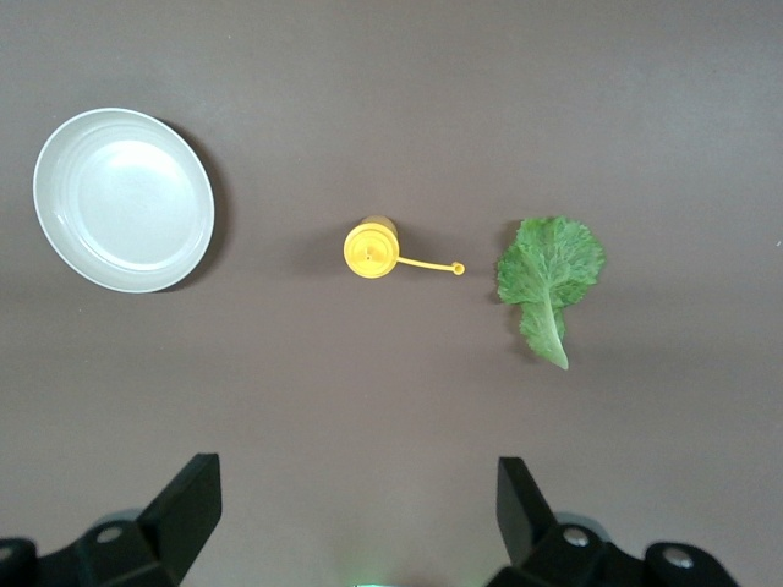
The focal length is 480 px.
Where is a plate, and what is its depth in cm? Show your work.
Position in the image: (120, 188)
Edges: (55, 131), (192, 269)
Size in the image = √((192 − 55)² + (269 − 131)²) = 194 px
Actual size ≈ 19.8 cm
Distance from the camera = focal length × actual size / size in the image = 480 × 19.8 / 194 = 49.0 cm
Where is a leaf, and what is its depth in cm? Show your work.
Position in the image: (553, 262)
Edges: (524, 336), (567, 217)
Size in the image = √((567 − 524)² + (336 − 217)²) = 127 px
Actual size ≈ 14.2 cm
Distance from the camera = focal length × actual size / size in the image = 480 × 14.2 / 127 = 53.7 cm
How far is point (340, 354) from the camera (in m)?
0.579
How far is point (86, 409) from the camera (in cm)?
60.3
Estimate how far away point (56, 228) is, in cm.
52.6
